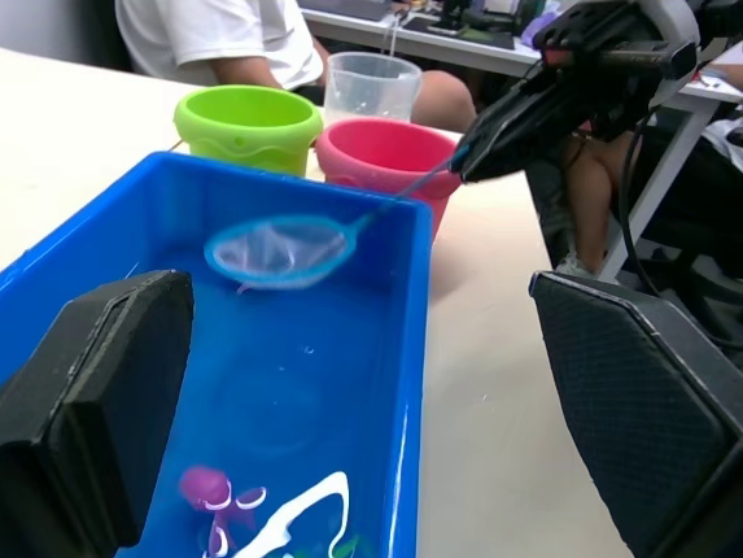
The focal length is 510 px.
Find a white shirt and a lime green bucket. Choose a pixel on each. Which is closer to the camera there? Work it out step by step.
White shirt: pixel (170, 35), depth ≈ 82.5 cm
Lime green bucket: pixel (259, 113), depth ≈ 44.1 cm
Comparison: 44.1 < 82.5
Closer: lime green bucket
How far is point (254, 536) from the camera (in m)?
0.202
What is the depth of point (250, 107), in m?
0.440
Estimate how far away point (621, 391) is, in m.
0.070
